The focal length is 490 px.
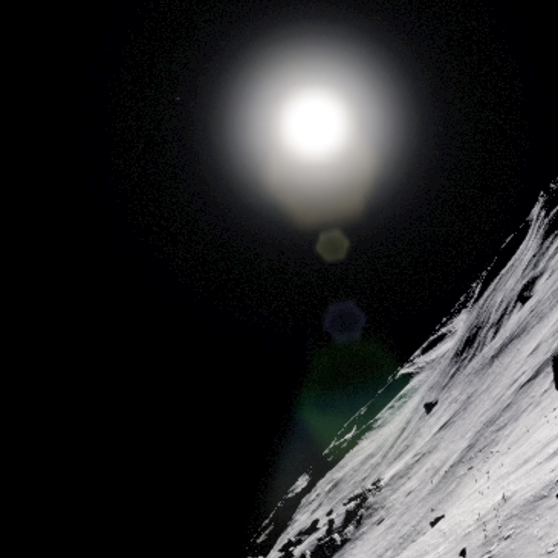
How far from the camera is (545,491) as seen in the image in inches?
123

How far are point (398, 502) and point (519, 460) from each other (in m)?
28.9

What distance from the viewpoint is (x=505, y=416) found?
2111 centimetres

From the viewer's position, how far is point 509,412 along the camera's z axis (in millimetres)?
20932

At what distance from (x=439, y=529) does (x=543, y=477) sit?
1838mm

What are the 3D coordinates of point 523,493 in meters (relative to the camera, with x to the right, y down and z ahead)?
(1.89, 1.64, 3.53)

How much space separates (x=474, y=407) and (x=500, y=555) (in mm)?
33374

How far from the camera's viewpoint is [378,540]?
87.6 ft

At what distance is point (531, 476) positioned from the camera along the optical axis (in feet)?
12.9

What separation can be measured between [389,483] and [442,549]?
3994 centimetres

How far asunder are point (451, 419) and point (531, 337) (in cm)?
1055

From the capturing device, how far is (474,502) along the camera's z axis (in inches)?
195

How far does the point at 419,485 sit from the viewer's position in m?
28.8

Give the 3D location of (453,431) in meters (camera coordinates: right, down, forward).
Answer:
(12.47, 10.81, 33.11)

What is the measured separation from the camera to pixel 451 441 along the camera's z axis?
30.6 m

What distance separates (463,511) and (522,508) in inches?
75.8

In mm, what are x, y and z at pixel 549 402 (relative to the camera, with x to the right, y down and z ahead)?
(8427, 3846, 14155)

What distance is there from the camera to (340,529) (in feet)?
124
